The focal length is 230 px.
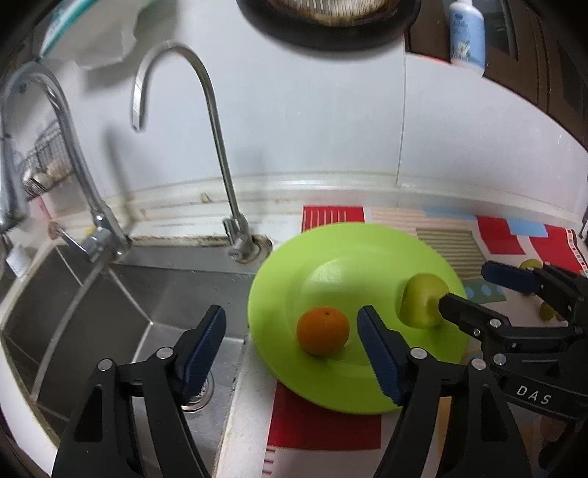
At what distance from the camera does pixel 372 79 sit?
0.214 metres

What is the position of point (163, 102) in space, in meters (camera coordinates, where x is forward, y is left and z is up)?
(0.253, 0.198, 0.228)

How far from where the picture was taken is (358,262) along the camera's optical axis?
9.70 inches

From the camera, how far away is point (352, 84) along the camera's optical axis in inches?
8.82

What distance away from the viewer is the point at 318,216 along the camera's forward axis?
0.312 m

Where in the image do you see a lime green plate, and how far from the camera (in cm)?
(349, 250), 25.8 cm

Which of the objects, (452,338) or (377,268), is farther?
(377,268)

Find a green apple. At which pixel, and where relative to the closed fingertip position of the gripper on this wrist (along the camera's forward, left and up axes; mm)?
(421, 300), offset (30, -107, -7)

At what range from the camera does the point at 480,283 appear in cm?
20.8

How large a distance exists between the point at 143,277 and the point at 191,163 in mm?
211

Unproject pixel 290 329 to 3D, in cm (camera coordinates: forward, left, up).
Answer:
(18.8, 0.1, -6.9)

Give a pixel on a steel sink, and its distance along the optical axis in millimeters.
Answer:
[110,313], 325 millimeters

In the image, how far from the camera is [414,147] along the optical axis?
0.876 ft

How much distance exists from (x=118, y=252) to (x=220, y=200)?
9.16 inches

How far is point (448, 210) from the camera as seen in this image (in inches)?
11.86

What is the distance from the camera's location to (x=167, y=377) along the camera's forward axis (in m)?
0.061

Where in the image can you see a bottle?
(467, 33)

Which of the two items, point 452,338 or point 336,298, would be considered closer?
point 452,338

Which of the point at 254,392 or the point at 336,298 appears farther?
the point at 336,298

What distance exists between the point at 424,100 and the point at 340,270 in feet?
0.848

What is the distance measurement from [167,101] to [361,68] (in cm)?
28.3
